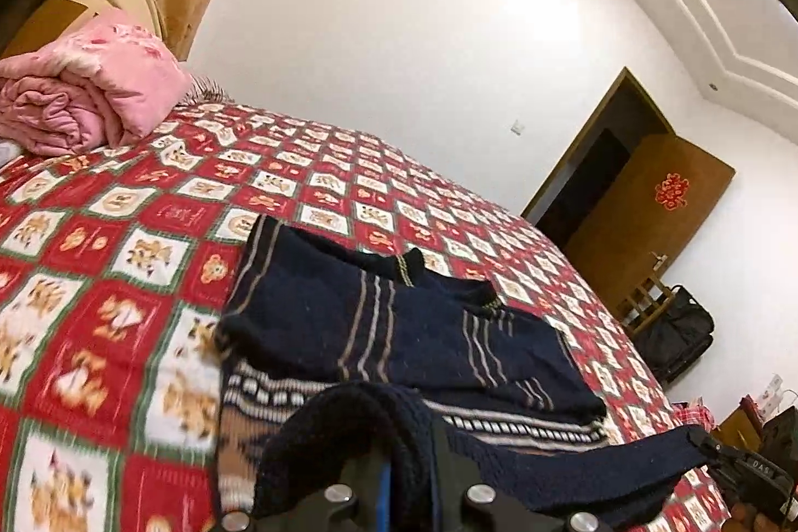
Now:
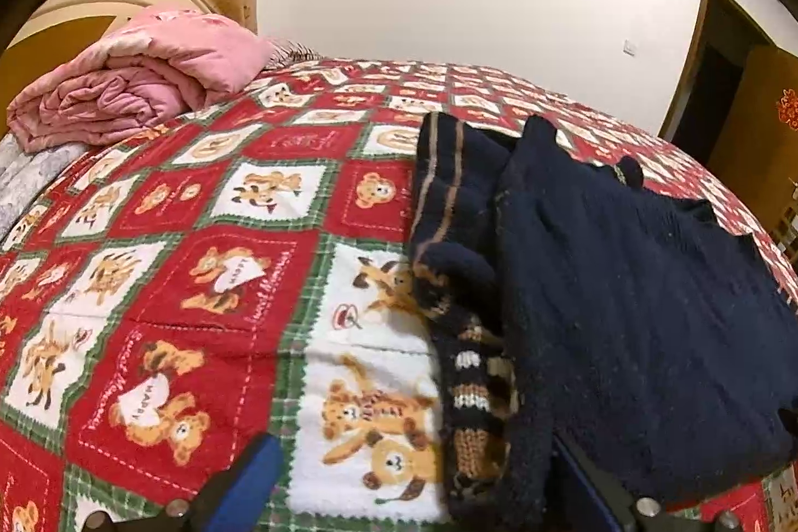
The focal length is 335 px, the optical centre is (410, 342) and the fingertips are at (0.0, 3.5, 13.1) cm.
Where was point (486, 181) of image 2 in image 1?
[285, 269]
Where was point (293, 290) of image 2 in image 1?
[156, 334]
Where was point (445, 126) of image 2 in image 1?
[267, 226]
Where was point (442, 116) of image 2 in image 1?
[269, 218]
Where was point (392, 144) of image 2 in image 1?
[237, 230]
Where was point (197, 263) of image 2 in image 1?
[103, 304]
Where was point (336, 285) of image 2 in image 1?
[178, 334]
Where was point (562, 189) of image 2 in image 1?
[336, 282]
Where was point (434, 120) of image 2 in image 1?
[261, 221]
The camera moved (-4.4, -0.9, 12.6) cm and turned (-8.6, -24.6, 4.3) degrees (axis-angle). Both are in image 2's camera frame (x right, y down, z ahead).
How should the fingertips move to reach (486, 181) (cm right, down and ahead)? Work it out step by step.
Same point in image 1: (285, 269)
Lens distortion: too large to triangulate
Estimated depth ≈ 19.8 cm
Right of the camera ≈ 5.0 cm
Down from the camera ≈ -10.6 cm
Offset = (right, down, depth) − fingertips = (5.0, -10.6, 19.8) − (0.0, 3.5, 13.1) = (5.0, -14.1, 6.7) cm
Is that point where the fingertips would close? no
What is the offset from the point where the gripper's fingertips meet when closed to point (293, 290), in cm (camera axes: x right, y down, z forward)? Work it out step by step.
Same point in image 1: (156, 334)
Lens distortion: too large to triangulate
Estimated depth ≈ 15.2 cm
Right of the camera ≈ -5.6 cm
Down from the camera ≈ -2.5 cm
Offset = (right, down, depth) − fingertips = (-5.6, -2.5, 15.2) − (0.0, 3.5, 13.1) = (-5.6, -6.0, 2.1) cm
Is that point where the fingertips would close? no
